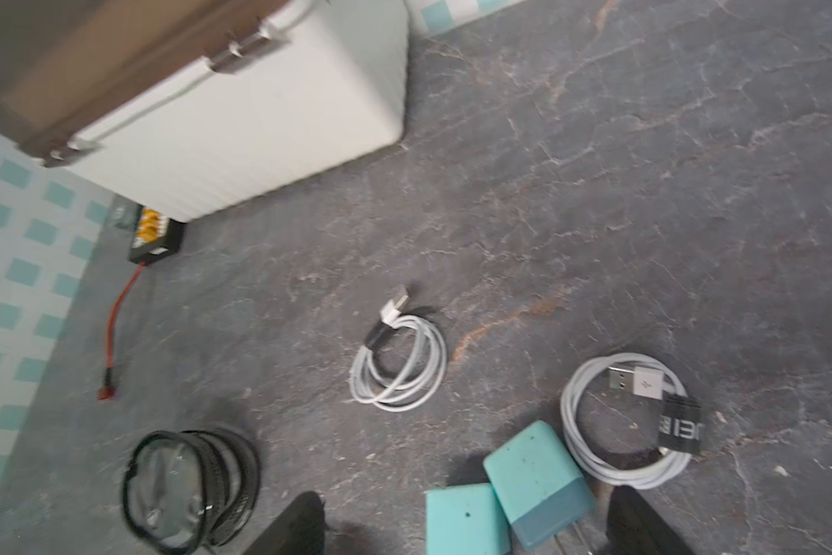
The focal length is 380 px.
| width of the teal adapter near (536, 479) | 1.7 inches |
| the small teal-green cube plug adapter near (468, 540) ↔ the teal adapter near (536, 479) distance | 1.9 inches |
